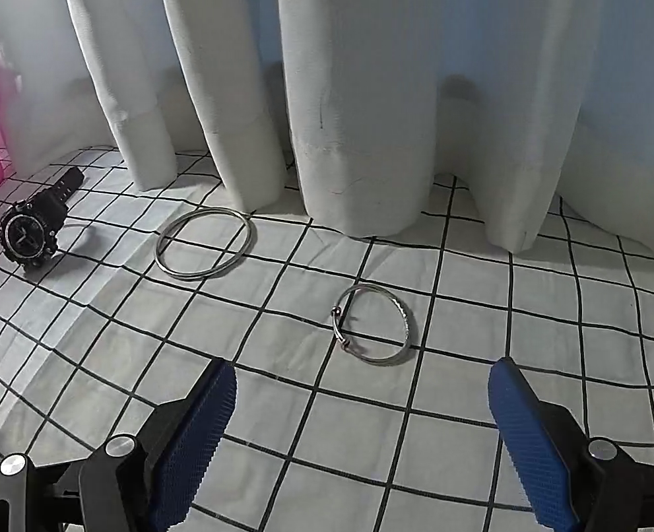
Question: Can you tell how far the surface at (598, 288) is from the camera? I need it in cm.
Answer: Somewhere near 23 cm.

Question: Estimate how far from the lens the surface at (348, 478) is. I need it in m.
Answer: 0.16 m.

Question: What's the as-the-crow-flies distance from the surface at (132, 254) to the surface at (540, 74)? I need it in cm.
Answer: 29 cm or so.

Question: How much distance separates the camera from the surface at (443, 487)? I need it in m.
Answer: About 0.16 m.

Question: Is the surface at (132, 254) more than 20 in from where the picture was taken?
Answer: Nope.

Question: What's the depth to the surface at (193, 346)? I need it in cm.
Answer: I'd say 22 cm.

